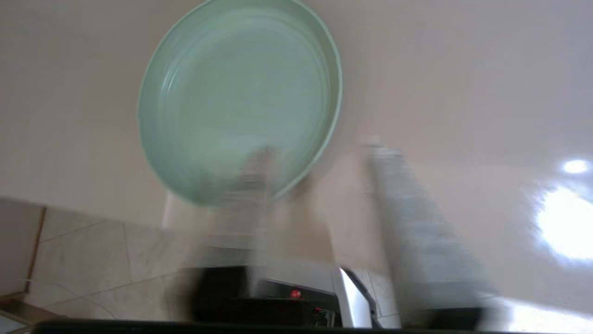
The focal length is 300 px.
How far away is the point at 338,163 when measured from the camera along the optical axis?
0.24 metres

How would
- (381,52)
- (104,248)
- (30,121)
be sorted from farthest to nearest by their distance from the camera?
(104,248), (30,121), (381,52)

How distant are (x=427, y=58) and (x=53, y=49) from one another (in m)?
0.42

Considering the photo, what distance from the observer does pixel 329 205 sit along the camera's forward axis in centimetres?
23.7

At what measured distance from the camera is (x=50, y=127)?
0.34 metres

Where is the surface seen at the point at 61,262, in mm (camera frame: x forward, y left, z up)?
(1549, 1252, -498)

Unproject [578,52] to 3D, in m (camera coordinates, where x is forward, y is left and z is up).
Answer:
(0.201, -0.190, 0.079)

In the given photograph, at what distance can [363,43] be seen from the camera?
24.5cm

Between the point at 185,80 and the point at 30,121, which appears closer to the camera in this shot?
the point at 185,80

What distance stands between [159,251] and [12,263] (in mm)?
806

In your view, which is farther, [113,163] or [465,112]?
[113,163]

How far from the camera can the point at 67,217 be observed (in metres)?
1.56

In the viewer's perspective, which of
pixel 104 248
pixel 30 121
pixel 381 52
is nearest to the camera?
pixel 381 52

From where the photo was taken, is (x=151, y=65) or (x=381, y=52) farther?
(x=151, y=65)

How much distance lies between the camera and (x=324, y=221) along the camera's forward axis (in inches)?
9.30

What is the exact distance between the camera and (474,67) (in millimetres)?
219

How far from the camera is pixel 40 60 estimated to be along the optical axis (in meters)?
0.36

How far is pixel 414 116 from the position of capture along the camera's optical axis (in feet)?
0.74

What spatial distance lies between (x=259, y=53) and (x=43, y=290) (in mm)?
1944

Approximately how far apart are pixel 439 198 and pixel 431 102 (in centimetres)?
7.2

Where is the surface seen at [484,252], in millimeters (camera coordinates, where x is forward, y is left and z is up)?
(203, -127, -58)

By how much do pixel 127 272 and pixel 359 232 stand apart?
5.058 feet

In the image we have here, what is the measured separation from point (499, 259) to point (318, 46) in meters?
0.21
